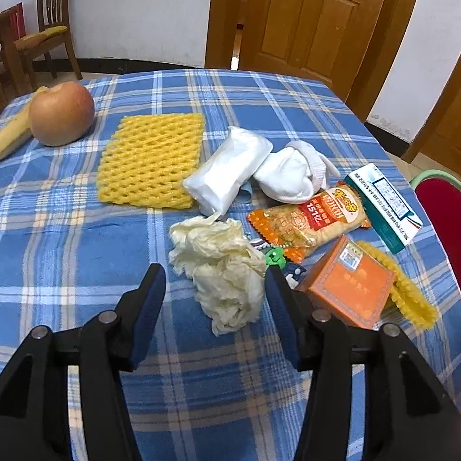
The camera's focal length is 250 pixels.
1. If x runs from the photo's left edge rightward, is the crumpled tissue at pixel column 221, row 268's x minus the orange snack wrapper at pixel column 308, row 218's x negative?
yes
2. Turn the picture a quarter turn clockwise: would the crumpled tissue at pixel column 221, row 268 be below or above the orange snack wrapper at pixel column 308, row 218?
above
